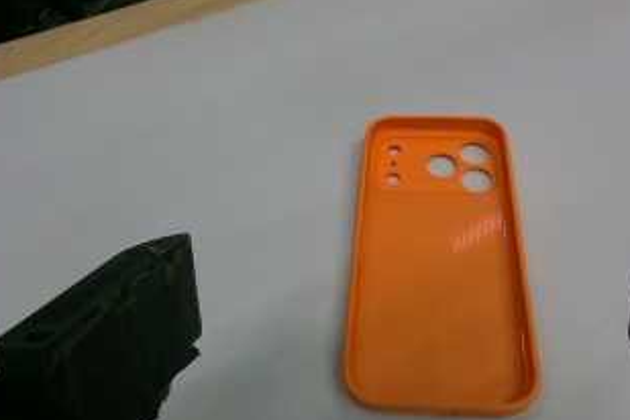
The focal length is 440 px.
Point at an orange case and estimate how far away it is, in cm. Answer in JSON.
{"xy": [441, 353], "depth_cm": 17.9}
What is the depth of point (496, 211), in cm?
21.8
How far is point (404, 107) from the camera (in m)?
0.266
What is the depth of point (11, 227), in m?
0.225
